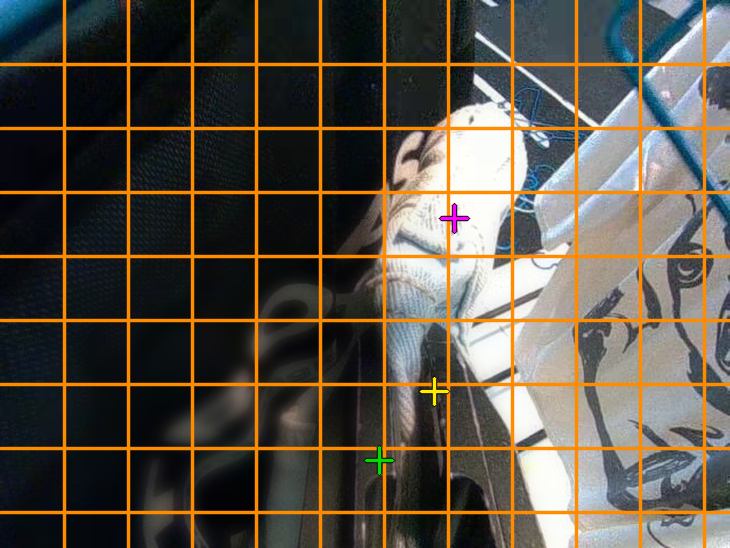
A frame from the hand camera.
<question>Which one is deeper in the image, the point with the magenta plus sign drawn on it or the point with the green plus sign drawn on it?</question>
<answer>the point with the magenta plus sign drawn on it</answer>
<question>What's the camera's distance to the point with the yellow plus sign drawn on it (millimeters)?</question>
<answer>76 millimeters</answer>
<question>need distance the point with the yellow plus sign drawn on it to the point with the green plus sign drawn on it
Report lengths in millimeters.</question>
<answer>15 millimeters</answer>
